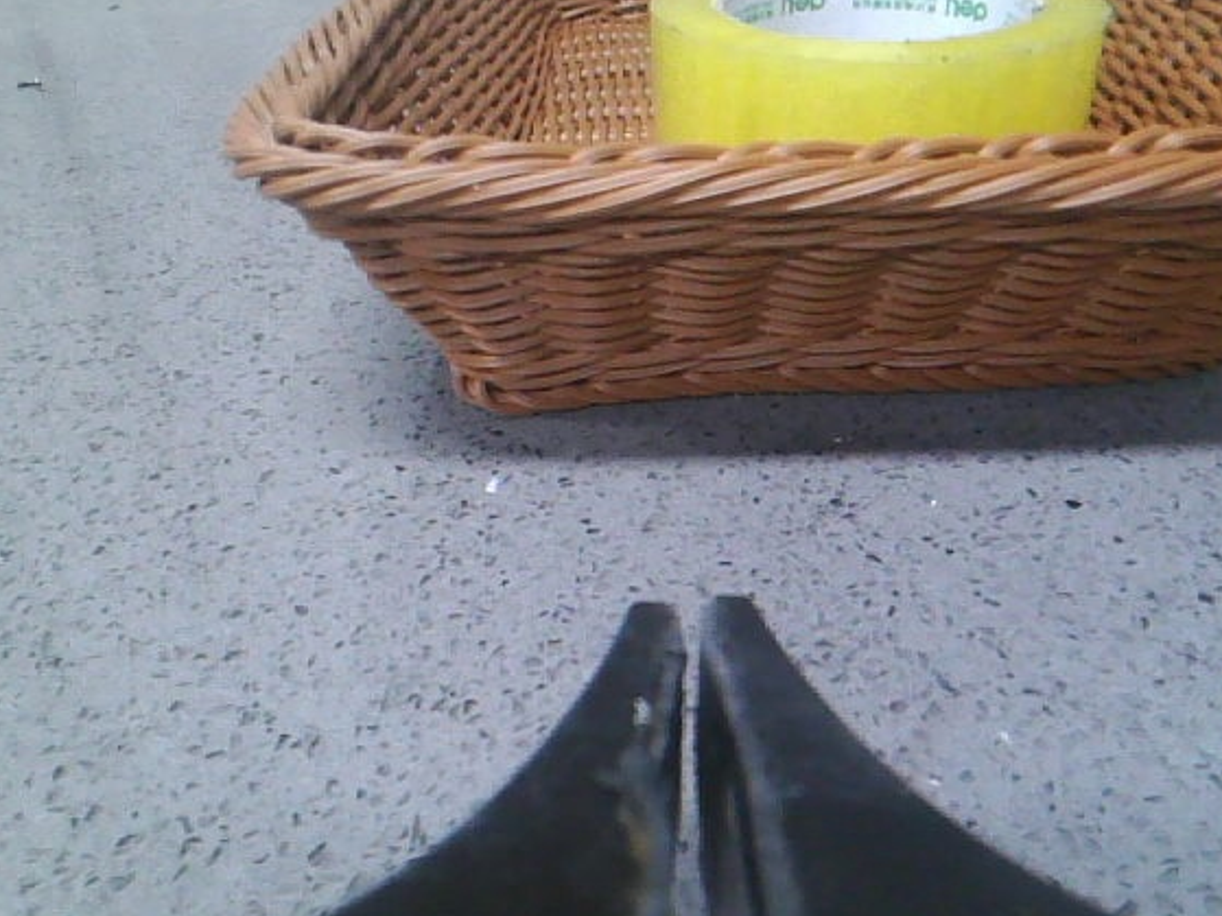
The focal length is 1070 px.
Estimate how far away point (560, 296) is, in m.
0.204
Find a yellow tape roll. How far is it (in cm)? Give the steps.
Position in the image: (836, 49)
Opposite edges: (654, 52), (1100, 44)
Size in the image = sqrt((1100 - 654)^2 + (52 - 44)^2) = 446 px
Physical size: about 10.3 cm
Depth = focal length * physical size / size in the image = 1070 * 10.3 / 446 = 24.7 cm
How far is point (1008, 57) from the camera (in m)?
0.233
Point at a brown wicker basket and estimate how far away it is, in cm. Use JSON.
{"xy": [980, 291], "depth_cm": 20.5}
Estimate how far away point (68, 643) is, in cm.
18.7
